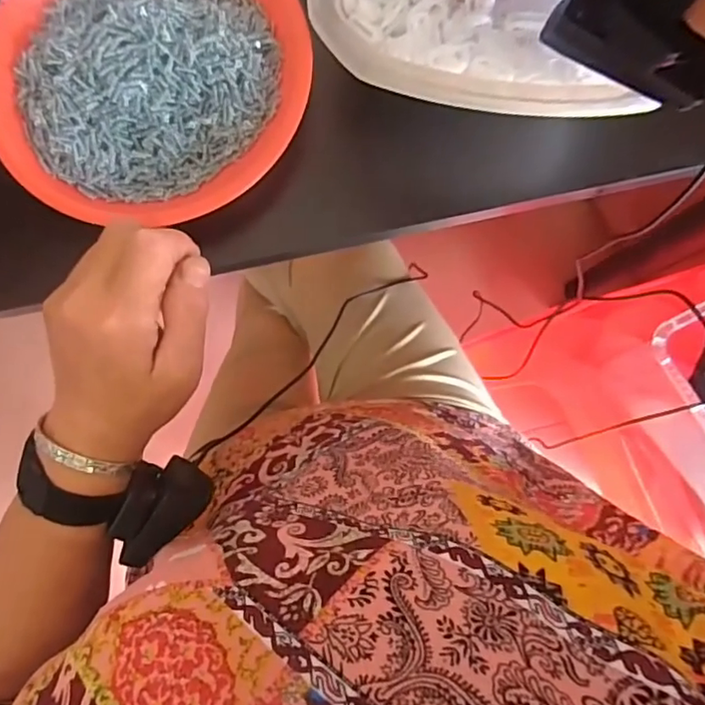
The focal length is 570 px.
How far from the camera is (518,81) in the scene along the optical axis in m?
0.307

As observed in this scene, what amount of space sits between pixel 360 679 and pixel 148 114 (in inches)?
12.25

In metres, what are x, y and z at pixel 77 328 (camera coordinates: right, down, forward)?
(-0.125, -0.011, 0.240)

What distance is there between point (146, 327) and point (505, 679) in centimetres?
19.5

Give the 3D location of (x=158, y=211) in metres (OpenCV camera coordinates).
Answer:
(-0.112, -0.080, 0.314)

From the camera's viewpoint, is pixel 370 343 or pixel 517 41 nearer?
pixel 517 41

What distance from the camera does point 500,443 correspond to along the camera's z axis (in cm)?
44.3

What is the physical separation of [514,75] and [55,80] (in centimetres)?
25.2

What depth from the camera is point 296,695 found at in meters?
0.193

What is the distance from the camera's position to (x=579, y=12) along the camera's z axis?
0.261 m

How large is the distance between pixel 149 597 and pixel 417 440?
0.645 feet

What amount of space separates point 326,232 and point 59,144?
0.181 meters

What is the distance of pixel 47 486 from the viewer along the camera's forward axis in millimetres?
278

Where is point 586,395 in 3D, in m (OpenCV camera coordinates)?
(0.259, 0.051, 0.700)

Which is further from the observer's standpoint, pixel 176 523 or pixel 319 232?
pixel 319 232

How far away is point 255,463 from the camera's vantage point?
385 mm

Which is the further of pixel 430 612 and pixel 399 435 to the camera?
pixel 399 435

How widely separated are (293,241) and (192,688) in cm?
28.9

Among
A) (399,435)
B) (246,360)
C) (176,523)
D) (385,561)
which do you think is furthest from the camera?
(246,360)

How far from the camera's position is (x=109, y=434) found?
264 mm

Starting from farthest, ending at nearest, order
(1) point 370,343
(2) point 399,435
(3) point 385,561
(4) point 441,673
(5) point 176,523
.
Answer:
(1) point 370,343 > (2) point 399,435 > (5) point 176,523 > (3) point 385,561 > (4) point 441,673

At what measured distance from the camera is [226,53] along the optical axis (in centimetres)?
32.9

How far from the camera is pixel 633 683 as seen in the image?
189mm
